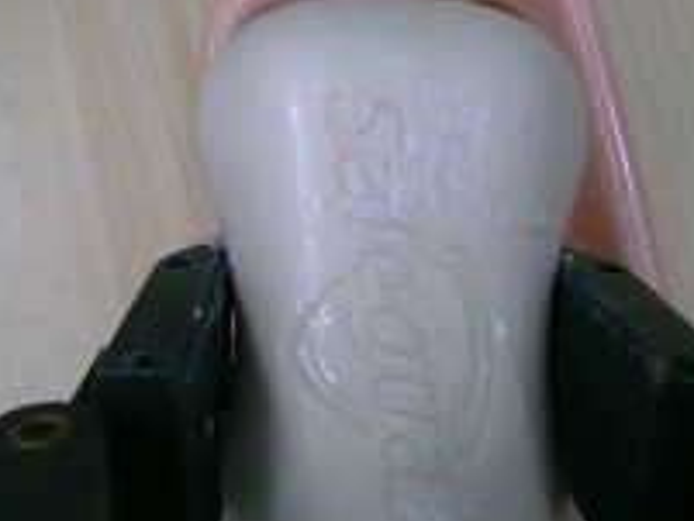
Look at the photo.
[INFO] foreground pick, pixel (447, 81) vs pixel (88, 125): pixel (447, 81)
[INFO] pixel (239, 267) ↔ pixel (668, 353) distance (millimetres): 42
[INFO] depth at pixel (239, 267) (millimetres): 79
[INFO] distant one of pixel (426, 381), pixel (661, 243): pixel (661, 243)
